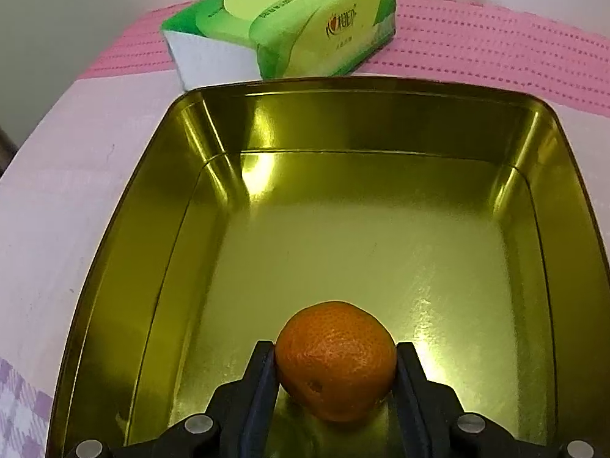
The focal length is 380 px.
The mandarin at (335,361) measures 4 centimetres across.
